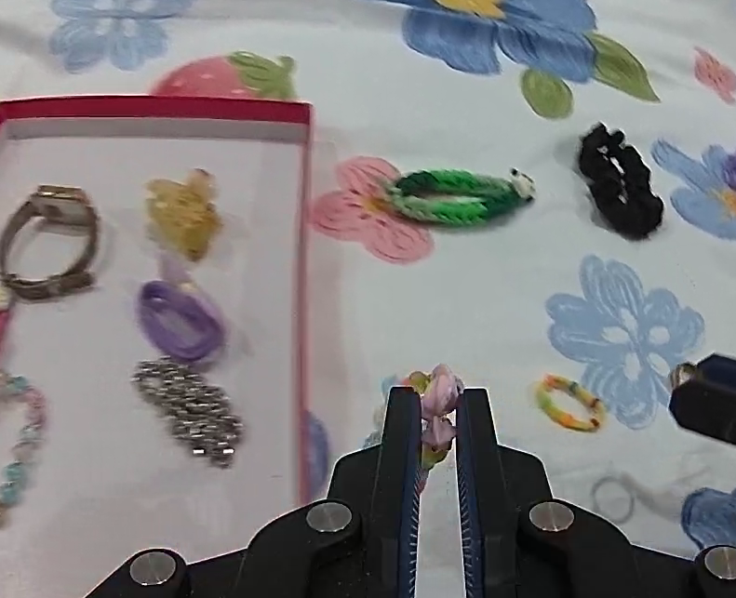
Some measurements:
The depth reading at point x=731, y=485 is 23.8 centimetres.
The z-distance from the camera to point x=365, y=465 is 9.6 centimetres.
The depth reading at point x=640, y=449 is 24.7 centimetres.
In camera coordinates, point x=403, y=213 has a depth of 31.5 centimetres.
